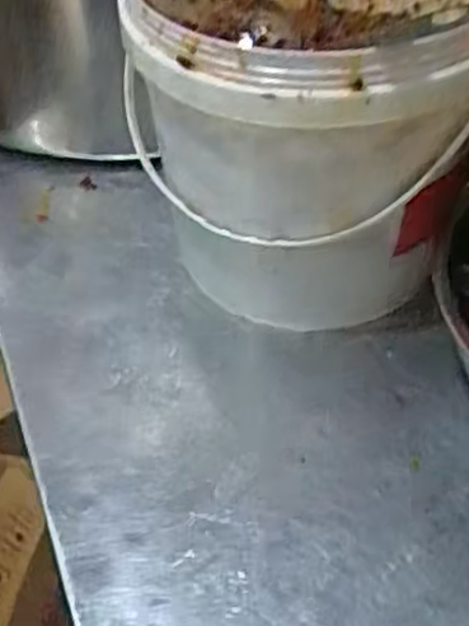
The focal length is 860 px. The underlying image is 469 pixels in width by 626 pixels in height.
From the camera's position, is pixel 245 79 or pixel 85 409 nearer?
pixel 245 79

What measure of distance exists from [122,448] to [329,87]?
26.4 cm

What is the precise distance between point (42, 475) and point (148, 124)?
0.274 metres

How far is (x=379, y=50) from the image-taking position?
44.3cm

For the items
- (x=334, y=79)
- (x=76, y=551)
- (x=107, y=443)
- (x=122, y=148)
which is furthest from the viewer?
(x=122, y=148)

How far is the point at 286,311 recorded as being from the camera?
2.058 ft

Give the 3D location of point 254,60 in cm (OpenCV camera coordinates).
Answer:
(1.0, -12.6, 44.4)

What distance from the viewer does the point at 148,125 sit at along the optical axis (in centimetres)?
65.7

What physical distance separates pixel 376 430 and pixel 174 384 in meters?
0.142

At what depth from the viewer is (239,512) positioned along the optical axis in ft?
1.702

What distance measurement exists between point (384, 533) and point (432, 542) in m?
0.028

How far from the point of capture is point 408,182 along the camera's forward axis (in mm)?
521

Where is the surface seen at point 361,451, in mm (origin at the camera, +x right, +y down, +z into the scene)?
(82, 89, 550)

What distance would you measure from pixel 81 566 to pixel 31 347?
18.4cm

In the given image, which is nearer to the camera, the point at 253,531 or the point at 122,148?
the point at 253,531

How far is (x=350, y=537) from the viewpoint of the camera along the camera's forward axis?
1.661ft

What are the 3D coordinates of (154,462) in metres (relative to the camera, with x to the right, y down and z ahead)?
(-0.052, 0.097, 0.551)

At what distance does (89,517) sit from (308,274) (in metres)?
0.213

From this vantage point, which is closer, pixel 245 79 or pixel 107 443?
pixel 245 79

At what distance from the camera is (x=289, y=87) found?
455mm

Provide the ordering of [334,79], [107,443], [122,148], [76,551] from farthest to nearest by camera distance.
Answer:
[122,148] > [107,443] > [76,551] > [334,79]

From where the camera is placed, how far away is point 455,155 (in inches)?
20.79

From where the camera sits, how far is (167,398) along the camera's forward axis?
58.9 cm
